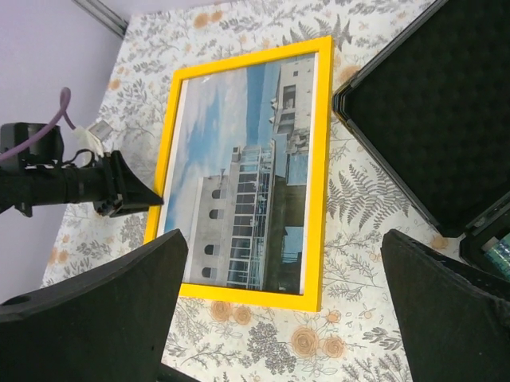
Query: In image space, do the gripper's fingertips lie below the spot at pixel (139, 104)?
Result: Yes.
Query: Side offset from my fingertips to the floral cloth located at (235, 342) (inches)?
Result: Around 2.9 inches left.
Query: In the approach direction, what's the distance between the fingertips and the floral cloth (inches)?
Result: Approximately 3.2 inches.
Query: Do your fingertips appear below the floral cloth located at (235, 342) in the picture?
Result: No.
